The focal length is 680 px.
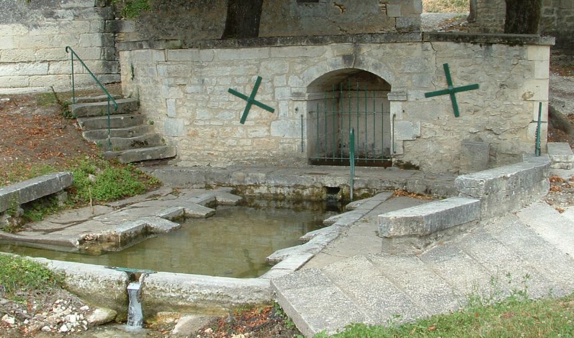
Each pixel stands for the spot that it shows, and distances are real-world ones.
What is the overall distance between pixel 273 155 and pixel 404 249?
5.17m

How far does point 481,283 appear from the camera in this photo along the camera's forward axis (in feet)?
18.9

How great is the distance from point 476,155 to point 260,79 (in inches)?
143

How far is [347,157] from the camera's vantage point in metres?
12.4

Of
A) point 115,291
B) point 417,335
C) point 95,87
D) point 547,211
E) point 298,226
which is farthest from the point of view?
point 95,87

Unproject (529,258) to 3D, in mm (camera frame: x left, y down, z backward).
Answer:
(-2253, 836, -6293)

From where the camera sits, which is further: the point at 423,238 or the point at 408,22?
the point at 408,22

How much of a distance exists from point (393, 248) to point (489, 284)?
95 centimetres

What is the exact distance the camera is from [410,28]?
50.6ft

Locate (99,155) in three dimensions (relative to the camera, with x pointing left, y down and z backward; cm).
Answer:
(306, -21, -1106)

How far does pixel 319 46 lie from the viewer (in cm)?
1063

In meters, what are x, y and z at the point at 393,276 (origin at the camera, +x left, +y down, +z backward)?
(-0.91, 0.93, -5.84)

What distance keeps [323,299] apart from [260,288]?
0.69 m

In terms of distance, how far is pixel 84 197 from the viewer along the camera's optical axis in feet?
31.5

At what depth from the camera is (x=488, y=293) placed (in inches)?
218

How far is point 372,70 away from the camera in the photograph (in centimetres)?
1039

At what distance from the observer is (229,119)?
37.3 ft

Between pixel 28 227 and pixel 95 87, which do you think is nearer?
pixel 28 227

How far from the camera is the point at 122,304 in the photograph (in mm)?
6273

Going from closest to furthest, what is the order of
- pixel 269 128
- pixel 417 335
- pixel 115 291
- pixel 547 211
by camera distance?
pixel 417 335
pixel 115 291
pixel 547 211
pixel 269 128

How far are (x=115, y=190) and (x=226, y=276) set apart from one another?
12.4 ft

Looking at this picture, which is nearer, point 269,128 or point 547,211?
point 547,211

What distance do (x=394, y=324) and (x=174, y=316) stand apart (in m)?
2.11
